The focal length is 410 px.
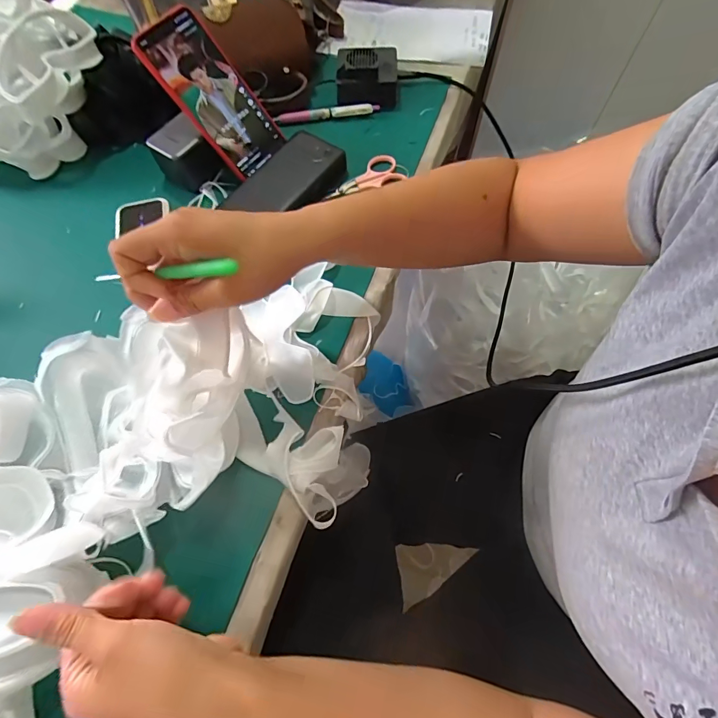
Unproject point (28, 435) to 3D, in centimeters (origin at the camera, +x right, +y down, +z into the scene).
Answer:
(-28.9, 6.7, 36.0)

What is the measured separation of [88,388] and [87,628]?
0.662ft

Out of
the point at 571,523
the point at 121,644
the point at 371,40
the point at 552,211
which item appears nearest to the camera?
the point at 121,644

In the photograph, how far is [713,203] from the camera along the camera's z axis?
8.24 inches

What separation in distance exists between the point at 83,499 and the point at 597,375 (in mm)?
378

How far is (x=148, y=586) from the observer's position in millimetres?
269

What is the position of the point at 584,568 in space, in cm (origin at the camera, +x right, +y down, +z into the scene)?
(14.4, 13.4, 26.4)

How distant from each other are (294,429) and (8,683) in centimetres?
24.2

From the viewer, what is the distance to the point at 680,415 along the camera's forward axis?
0.712ft

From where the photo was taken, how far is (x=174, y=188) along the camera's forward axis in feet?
1.59

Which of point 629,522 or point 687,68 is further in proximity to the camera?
point 687,68

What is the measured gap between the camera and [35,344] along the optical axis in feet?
1.52

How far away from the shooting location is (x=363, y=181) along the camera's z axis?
1.552ft

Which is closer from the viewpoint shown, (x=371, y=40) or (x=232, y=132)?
(x=232, y=132)

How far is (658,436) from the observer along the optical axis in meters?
0.23

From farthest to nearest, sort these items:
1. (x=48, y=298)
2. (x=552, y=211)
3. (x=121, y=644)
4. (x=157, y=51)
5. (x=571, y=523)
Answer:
(x=48, y=298)
(x=157, y=51)
(x=552, y=211)
(x=571, y=523)
(x=121, y=644)

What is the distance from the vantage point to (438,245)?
360mm

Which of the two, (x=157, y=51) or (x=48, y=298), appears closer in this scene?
(x=157, y=51)

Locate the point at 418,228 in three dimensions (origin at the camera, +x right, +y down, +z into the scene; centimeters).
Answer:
(4.8, -10.7, 33.6)

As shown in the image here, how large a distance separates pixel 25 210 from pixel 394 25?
55.6cm

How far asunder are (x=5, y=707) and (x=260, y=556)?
0.587 feet

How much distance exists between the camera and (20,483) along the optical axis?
33.8cm

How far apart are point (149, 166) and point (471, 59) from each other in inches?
17.84
